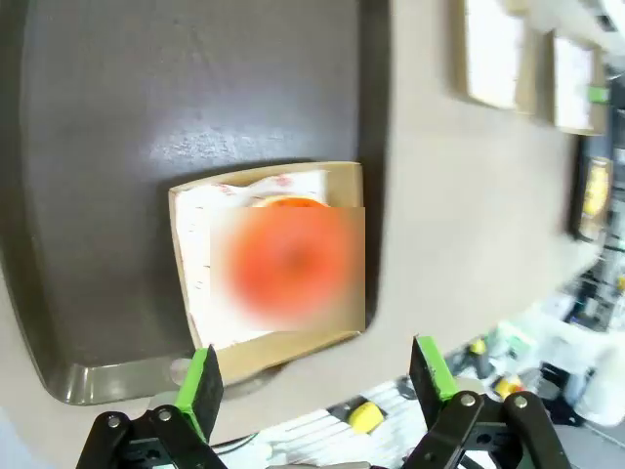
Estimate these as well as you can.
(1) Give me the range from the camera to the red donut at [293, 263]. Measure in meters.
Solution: Roughly 0.241 m.
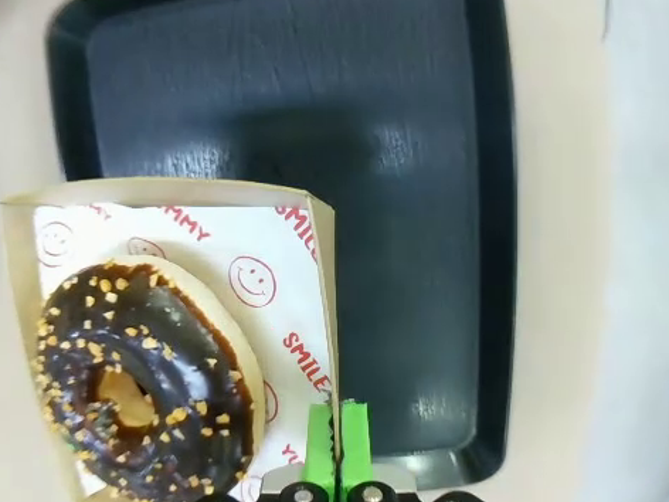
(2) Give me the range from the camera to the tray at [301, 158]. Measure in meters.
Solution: Roughly 0.325 m.
